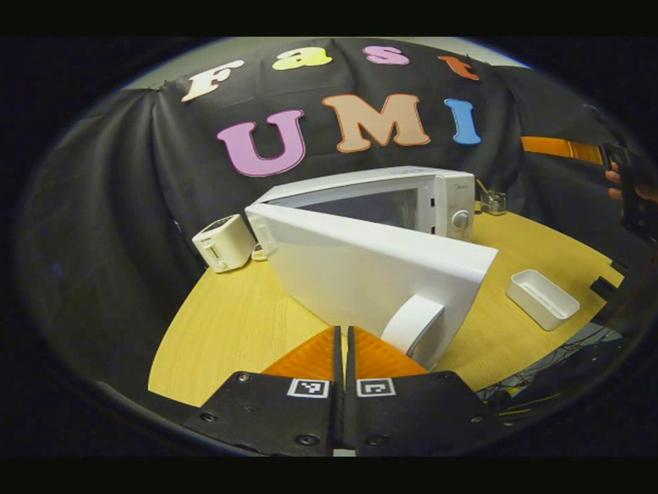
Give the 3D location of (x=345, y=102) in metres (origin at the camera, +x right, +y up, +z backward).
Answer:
(0.045, 0.543, -0.575)

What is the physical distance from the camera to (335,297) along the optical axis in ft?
0.796

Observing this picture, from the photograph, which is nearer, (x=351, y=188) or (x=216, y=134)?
(x=351, y=188)

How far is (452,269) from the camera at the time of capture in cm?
10.5

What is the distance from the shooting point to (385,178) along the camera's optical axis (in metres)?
0.353

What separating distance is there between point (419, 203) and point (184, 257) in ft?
2.779

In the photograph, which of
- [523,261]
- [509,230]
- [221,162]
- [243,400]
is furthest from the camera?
[221,162]

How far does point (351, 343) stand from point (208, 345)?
36.7 centimetres

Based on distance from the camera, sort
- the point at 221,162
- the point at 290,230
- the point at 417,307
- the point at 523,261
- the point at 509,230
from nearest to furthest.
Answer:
the point at 417,307 → the point at 290,230 → the point at 523,261 → the point at 509,230 → the point at 221,162

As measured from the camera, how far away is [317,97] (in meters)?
0.560

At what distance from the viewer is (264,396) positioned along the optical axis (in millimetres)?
61

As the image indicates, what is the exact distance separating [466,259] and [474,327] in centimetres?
23.4

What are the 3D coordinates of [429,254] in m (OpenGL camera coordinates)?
(0.058, -0.005, -0.117)

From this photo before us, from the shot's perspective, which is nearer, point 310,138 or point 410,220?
point 410,220

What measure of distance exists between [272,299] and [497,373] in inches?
17.40

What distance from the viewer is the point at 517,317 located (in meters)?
0.229

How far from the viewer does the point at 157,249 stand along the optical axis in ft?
2.007

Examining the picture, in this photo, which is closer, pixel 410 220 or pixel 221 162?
pixel 410 220

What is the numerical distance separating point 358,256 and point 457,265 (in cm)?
7.6

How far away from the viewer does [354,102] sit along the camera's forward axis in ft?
1.895

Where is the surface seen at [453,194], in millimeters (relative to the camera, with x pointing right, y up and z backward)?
(228, 112, -347)

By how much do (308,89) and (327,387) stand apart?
31.72 inches

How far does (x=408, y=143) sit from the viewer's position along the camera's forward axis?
2.209 ft
